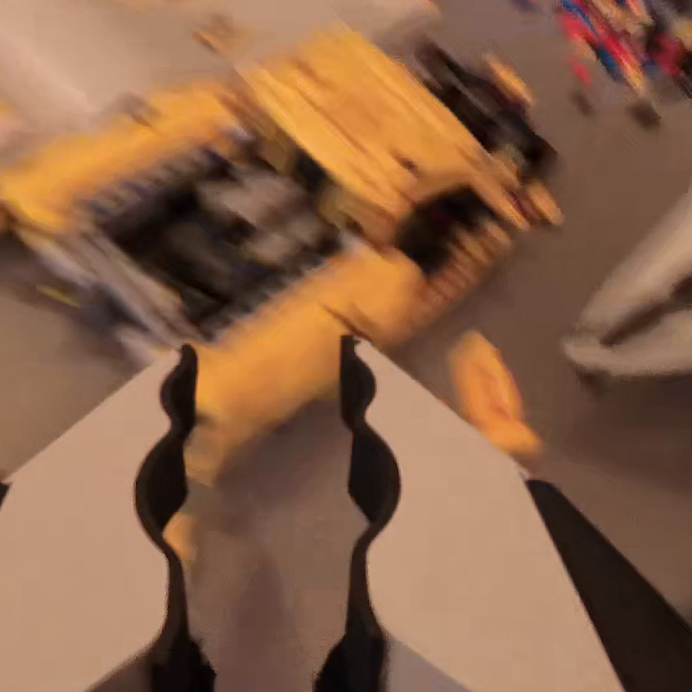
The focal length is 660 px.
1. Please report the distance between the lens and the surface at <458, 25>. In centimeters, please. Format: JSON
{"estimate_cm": 40.7}
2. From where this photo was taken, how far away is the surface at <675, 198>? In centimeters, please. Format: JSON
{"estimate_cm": 38.7}
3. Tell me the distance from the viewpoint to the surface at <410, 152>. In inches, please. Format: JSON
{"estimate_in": 9.1}
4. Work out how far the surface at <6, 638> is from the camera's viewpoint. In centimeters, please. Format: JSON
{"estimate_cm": 6.5}
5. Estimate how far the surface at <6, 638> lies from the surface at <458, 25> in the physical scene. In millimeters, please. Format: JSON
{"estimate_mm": 415}
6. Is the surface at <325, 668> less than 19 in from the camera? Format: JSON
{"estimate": true}
